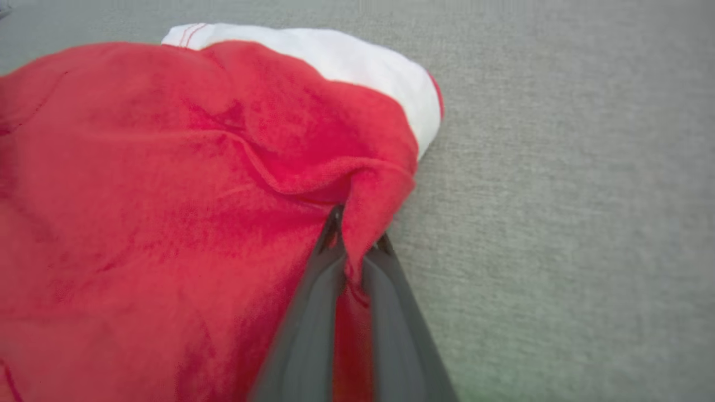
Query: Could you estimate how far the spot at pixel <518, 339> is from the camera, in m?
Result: 0.085 m.
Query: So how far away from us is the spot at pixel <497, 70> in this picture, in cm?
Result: 13.2 cm.
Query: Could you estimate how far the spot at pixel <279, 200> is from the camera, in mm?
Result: 105 mm.
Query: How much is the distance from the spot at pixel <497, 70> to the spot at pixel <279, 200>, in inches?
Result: 4.7 in.
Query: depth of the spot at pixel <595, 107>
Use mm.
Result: 117 mm.
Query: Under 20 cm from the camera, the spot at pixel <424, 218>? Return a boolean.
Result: True
